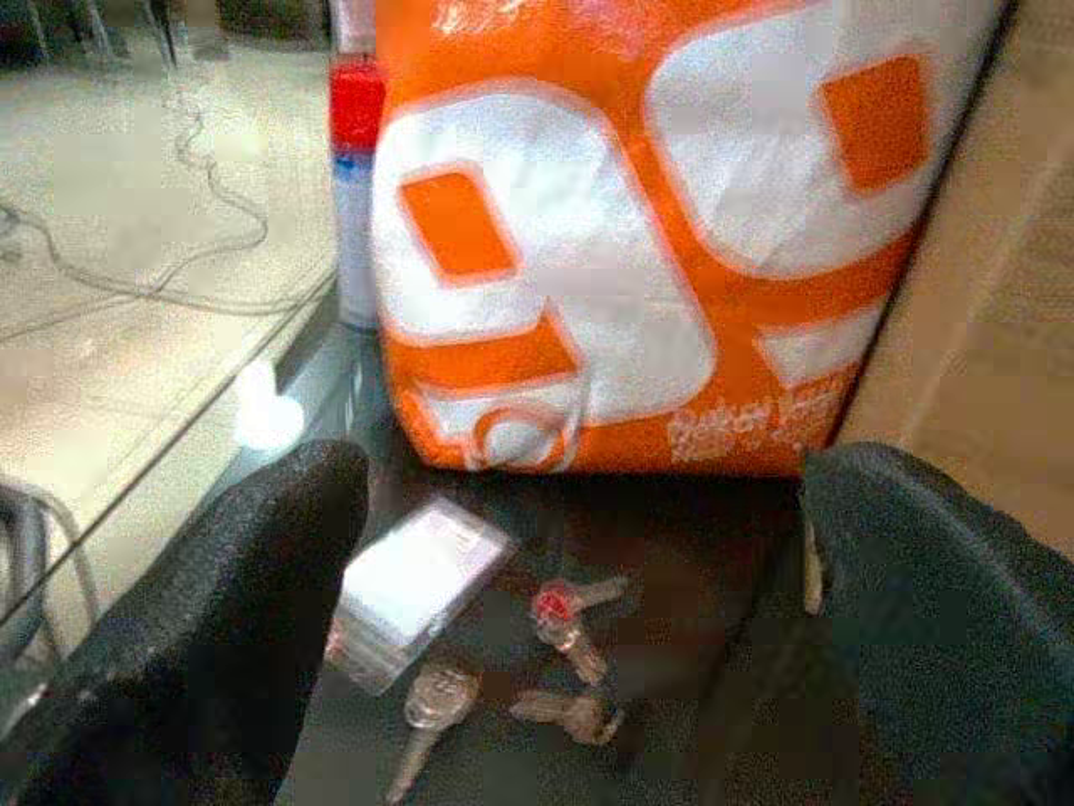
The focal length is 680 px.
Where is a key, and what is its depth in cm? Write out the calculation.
Pixel: (583, 714)
Edge pixels: (522, 692), (616, 729)
Size in pixels = sqrt((616 - 522)^2 + (729 - 692)^2) = 101 px
Actual size ≈ 4.5 cm
Depth = focal length * actual size / size in pixels = 680 * 4.5 / 101 = 30.3 cm
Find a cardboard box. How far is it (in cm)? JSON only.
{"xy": [967, 385], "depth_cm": 27.5}
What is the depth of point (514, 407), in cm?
38.6
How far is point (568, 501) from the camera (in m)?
0.418
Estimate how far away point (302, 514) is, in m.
0.079
